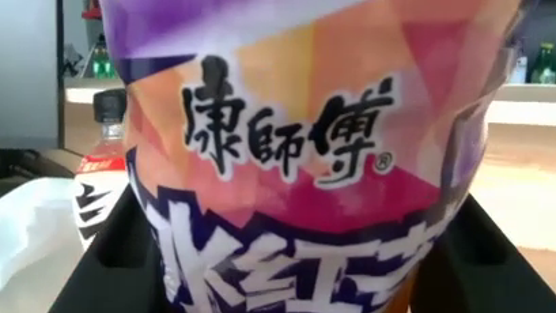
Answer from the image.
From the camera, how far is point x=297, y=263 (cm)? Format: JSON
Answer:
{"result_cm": 6.7}
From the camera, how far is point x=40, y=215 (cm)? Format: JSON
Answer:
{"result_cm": 29.3}
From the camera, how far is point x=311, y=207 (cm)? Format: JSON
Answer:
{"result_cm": 6.2}
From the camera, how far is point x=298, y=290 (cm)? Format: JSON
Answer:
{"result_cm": 7.1}
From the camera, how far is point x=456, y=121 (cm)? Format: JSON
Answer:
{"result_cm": 6.1}
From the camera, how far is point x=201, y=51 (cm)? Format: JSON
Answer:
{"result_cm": 5.2}
